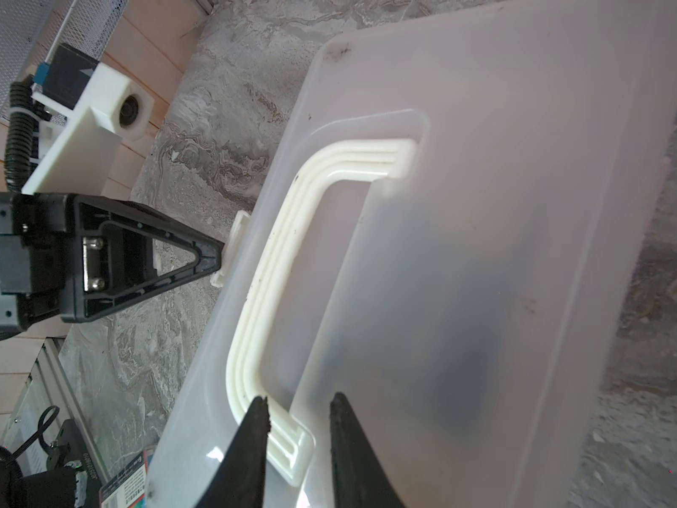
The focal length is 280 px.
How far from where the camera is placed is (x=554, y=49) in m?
0.11

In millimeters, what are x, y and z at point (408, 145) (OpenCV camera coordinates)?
(26, -40, 116)

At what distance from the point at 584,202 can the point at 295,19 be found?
442 millimetres

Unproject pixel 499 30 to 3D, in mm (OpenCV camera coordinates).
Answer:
(58, -78, 115)

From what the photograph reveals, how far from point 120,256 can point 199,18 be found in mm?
630

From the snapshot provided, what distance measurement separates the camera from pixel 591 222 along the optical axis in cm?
9.3

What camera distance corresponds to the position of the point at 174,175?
430 millimetres

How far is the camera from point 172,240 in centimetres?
15.3

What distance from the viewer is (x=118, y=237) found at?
0.15m

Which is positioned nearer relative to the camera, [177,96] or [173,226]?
[173,226]

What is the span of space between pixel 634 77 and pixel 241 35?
1.710 feet

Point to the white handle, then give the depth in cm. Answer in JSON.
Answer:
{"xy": [292, 229], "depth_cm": 12.4}

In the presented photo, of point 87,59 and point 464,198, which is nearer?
point 464,198

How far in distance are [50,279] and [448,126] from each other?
19.8cm

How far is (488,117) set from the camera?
110mm

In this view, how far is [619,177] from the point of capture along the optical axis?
94 mm

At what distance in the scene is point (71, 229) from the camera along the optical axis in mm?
131

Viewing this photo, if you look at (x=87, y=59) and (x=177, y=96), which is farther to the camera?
(x=177, y=96)
